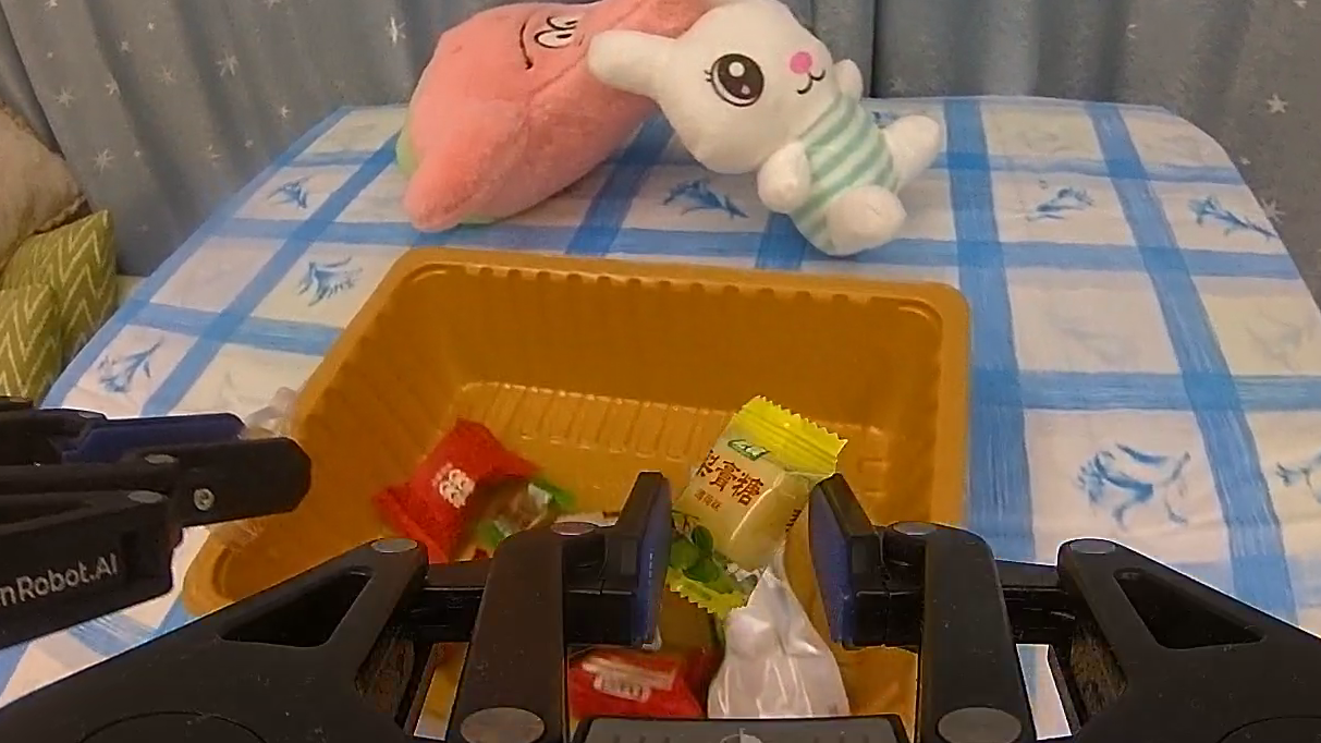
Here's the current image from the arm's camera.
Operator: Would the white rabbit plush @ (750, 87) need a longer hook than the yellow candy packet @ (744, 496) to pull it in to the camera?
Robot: yes
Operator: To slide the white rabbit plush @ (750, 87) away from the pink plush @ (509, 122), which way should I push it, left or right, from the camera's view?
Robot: right
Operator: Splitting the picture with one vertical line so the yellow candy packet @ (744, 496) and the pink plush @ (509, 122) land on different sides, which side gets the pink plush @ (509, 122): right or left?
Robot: left
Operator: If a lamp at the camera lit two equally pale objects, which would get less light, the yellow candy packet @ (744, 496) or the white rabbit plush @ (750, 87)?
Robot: the white rabbit plush
